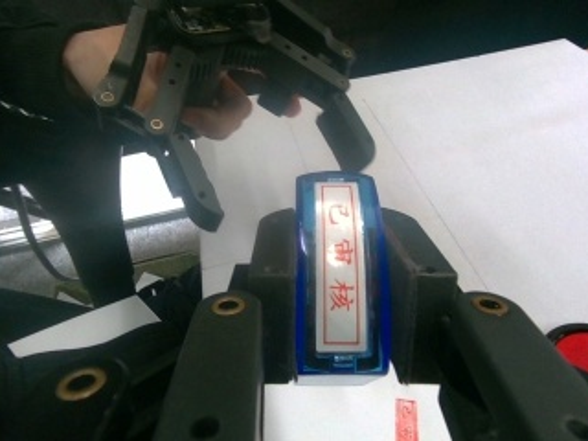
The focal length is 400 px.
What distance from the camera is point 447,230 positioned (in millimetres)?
321

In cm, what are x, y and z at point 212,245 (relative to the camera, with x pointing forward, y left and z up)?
(33.5, 6.8, -2.1)

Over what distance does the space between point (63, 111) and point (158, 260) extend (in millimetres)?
1019

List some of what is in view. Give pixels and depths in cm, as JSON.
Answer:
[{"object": "stamp", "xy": [340, 228], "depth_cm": 9.3}]

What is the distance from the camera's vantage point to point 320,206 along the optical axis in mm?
95

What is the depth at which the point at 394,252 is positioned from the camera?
8.5 cm

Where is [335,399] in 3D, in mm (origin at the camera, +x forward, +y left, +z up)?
(240, -25, -108)

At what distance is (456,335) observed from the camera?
0.225 feet

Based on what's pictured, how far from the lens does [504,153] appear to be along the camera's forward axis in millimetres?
377

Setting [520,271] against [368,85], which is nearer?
[520,271]

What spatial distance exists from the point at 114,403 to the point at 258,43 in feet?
0.607

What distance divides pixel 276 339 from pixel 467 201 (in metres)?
0.306

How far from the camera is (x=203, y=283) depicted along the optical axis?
31.1 centimetres

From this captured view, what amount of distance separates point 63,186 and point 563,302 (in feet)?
1.447

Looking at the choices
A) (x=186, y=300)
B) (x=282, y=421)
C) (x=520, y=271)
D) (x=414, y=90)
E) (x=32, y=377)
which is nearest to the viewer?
(x=282, y=421)

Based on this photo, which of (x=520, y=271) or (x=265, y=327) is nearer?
(x=265, y=327)

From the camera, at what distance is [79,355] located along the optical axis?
283mm

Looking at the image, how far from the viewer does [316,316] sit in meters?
0.086
